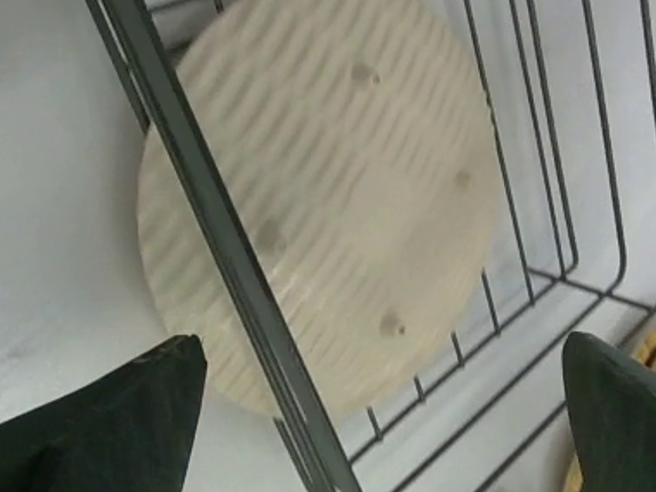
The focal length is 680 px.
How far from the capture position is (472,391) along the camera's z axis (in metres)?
0.386

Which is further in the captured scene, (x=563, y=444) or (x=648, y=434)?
(x=563, y=444)

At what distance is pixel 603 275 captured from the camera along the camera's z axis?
0.454 m

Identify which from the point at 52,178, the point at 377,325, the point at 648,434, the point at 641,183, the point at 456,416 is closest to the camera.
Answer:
the point at 648,434

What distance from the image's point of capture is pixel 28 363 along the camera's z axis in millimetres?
229

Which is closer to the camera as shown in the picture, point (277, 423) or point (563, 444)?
point (277, 423)

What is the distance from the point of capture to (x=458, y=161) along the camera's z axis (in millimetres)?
298

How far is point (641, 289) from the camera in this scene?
49.4cm

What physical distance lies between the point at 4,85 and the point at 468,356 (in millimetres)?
264

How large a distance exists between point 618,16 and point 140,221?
1.063 feet

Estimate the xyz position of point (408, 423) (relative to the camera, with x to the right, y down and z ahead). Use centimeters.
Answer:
(4.3, 9.5, 35.6)

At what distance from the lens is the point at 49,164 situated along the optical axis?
0.726ft

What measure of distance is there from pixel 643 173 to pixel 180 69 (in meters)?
0.361

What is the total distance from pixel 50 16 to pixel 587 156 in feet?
1.040

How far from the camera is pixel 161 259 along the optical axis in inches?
9.26

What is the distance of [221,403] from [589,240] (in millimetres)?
273

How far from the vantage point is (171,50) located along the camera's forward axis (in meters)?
0.237

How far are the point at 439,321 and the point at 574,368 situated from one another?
0.171 m

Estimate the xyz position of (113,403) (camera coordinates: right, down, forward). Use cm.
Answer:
(-3.2, 2.4, 10.3)

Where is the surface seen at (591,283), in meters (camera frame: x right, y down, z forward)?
(0.179, 0.026, 0.446)

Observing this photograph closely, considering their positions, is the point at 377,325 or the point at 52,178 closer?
the point at 52,178

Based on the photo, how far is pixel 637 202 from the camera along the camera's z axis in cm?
46.3

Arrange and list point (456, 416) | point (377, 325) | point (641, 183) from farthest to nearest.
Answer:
1. point (641, 183)
2. point (456, 416)
3. point (377, 325)
